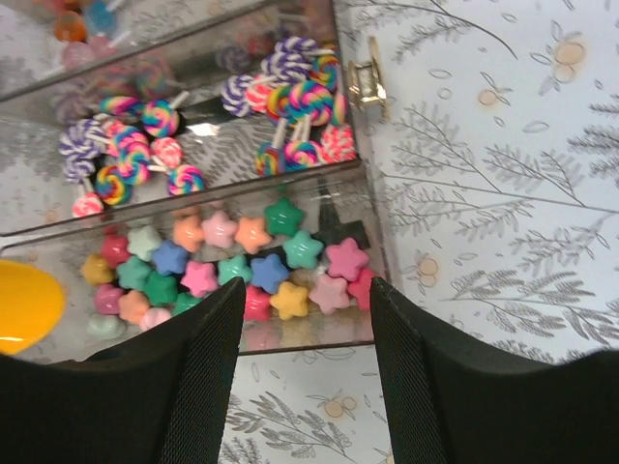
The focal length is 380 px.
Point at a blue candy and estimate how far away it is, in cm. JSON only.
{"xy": [269, 271], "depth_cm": 22.7}
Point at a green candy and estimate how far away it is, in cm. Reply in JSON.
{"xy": [284, 217], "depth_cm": 22.4}
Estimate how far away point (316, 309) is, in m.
0.234
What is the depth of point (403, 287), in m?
0.221
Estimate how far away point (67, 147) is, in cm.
27.0
